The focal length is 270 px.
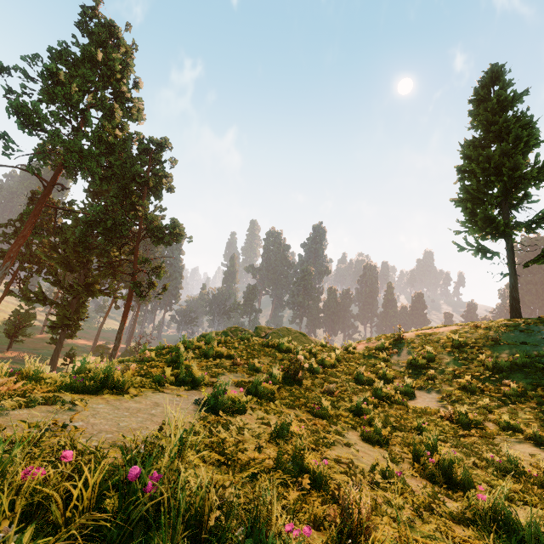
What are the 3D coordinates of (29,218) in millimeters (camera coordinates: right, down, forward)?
(-25846, -5658, 28969)

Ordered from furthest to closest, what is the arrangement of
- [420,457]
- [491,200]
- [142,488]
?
[491,200] > [420,457] > [142,488]

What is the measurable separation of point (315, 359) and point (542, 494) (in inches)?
296

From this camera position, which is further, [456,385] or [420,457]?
[456,385]

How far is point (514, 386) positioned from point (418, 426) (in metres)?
4.54

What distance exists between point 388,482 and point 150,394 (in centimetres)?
363

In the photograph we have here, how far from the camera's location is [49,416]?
269 cm

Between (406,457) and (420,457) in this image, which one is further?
(406,457)

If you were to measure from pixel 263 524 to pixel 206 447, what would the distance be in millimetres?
1325

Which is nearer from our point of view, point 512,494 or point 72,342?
point 512,494

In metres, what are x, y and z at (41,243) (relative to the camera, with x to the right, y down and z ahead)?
(-34.10, -4.21, 40.19)

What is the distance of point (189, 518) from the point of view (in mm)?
1270

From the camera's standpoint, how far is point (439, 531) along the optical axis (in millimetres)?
2236

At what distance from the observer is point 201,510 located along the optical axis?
1315mm

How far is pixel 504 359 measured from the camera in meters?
9.68

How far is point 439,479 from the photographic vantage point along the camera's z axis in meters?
3.39

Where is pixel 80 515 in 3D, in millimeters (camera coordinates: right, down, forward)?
(-758, 963, 1075)

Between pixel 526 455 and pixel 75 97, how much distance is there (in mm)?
37923

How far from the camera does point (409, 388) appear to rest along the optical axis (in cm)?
848

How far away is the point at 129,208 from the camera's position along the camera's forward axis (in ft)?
98.4

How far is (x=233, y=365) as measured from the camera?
26.4 feet

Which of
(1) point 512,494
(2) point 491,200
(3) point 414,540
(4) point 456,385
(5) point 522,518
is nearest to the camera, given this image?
(3) point 414,540

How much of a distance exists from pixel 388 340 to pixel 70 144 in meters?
34.4
